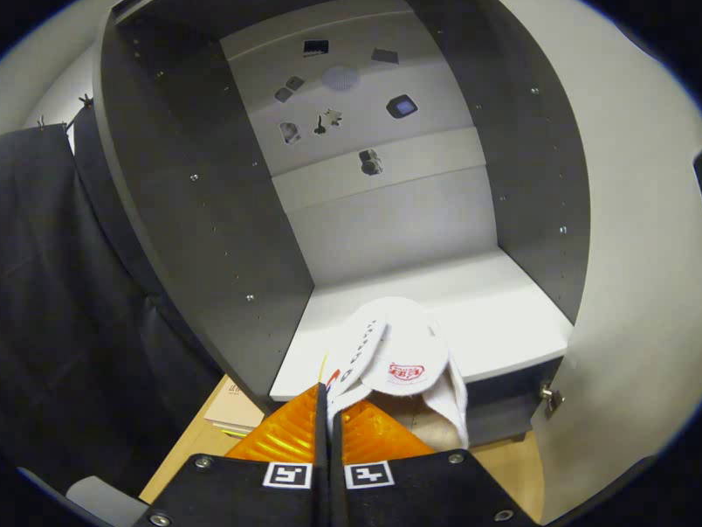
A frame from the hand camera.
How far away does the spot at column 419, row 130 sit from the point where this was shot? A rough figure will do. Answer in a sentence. The spot at column 419, row 130 appears at a camera distance of 39 cm.
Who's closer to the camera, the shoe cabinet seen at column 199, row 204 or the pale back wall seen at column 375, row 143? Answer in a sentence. The shoe cabinet seen at column 199, row 204 and the pale back wall seen at column 375, row 143 differ in depth, and the closer of them is the shoe cabinet.
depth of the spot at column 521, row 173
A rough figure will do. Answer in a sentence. Seen from the camera, the spot at column 521, row 173 lies at a depth of 28 cm.
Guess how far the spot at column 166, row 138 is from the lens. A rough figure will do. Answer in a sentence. Judging by eye, the spot at column 166, row 138 is 21 cm from the camera.
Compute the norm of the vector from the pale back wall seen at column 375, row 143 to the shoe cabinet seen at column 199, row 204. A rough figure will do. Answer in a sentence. From the pale back wall seen at column 375, row 143 to the shoe cabinet seen at column 199, row 204 it is 28 cm.
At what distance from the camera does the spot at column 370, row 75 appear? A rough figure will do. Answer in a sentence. From where the picture was taken, the spot at column 370, row 75 is about 35 cm away.
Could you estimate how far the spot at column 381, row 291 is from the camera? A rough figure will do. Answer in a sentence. The depth of the spot at column 381, row 291 is 42 cm.
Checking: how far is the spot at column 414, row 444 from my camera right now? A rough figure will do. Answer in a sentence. The picture puts the spot at column 414, row 444 at a depth of 8 cm.
